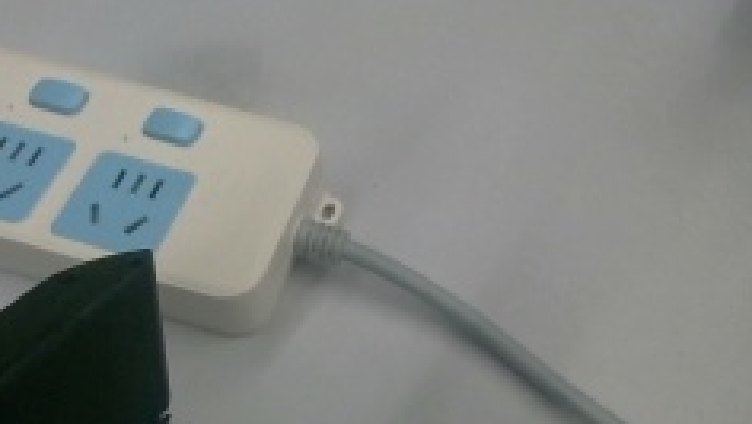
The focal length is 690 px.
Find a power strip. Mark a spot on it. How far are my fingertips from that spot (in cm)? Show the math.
Where the fingertips would meet: at (495, 272), depth: about 11.4 cm
Power strip: at (7, 157), depth: about 22.2 cm
Forward = object depth - fingertip depth = 22.2 - 11.4 = 10.8 cm
Right of the fingertips: about -14.8 cm
Down from the fingertips: about -3.0 cm
Straight-line distance = sqrt(forward^2 + right^2 + down^2) = sqrt(10.8^2 + (-14.8)^2 + (-3.0)^2) = 18.6 cm
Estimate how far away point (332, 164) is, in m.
0.272
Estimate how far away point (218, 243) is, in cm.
21.6
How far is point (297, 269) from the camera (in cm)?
24.4
